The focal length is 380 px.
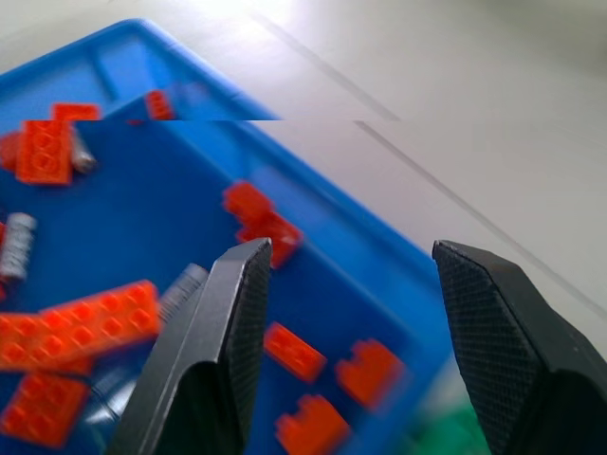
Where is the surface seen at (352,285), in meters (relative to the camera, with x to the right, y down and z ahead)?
(0.030, 0.033, 0.210)

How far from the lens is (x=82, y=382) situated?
7.26 inches

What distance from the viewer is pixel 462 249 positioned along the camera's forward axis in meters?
0.086

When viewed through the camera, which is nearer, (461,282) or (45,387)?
(461,282)

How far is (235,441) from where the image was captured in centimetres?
6.7

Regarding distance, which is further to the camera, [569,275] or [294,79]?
[294,79]

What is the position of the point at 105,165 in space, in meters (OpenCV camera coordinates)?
(-0.132, -0.042, 0.254)

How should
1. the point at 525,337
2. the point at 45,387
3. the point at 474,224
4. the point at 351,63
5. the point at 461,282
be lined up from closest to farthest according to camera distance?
the point at 525,337 < the point at 461,282 < the point at 45,387 < the point at 474,224 < the point at 351,63

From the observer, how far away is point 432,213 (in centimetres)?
25.4

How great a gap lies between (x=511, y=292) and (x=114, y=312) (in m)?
0.185

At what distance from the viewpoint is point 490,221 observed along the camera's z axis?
0.255 meters

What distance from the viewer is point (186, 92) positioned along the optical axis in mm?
290

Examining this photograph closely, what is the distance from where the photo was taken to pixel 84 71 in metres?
0.279

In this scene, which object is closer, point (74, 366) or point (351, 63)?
point (74, 366)

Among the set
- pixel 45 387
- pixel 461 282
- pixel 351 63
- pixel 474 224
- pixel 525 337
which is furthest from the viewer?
pixel 351 63

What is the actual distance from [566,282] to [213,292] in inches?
9.69

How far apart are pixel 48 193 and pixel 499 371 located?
0.272 metres

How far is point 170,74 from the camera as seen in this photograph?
0.297 meters

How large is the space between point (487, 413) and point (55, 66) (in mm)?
330

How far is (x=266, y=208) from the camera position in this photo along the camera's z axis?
22.0 cm

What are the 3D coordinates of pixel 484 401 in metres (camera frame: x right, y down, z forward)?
(0.037, 0.034, 0.073)

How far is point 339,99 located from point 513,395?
29.7 centimetres

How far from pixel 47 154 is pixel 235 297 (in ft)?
0.813
